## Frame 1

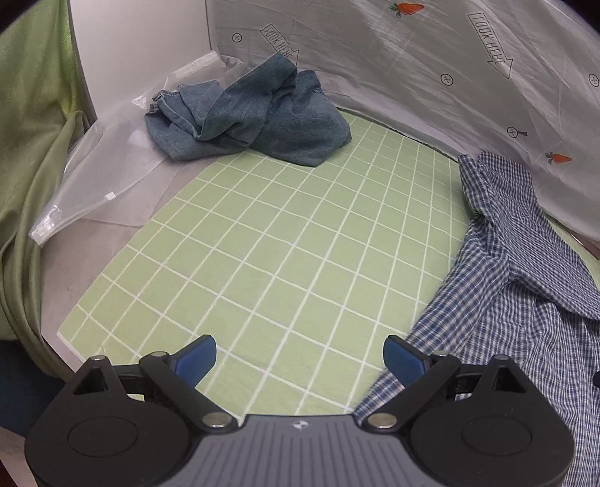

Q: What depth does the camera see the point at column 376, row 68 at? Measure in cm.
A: 48.5 centimeters
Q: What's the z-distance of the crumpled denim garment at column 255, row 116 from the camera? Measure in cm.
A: 36.4 centimeters
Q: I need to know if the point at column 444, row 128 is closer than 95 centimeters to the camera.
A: yep
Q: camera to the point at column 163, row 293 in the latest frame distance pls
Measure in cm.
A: 25.9 centimeters
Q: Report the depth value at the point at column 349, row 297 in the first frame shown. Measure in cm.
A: 28.6 centimeters
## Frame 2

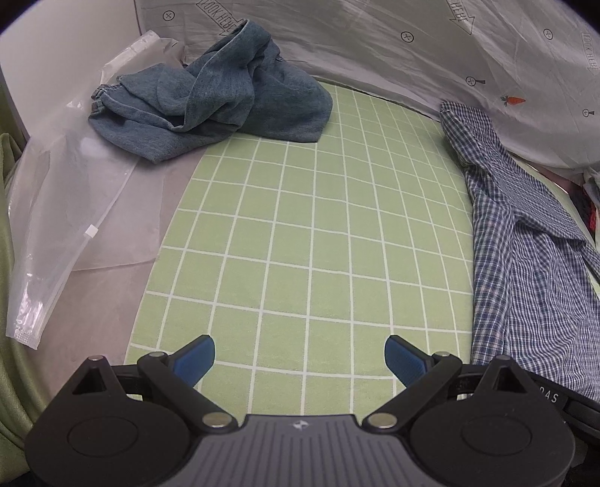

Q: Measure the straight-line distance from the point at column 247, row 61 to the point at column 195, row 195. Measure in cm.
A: 21.6 centimeters
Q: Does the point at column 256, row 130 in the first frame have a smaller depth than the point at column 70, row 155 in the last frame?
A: nope
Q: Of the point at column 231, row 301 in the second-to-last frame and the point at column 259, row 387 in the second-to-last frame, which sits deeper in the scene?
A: the point at column 231, row 301 in the second-to-last frame
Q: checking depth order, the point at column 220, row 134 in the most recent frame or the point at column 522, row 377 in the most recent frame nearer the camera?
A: the point at column 522, row 377 in the most recent frame
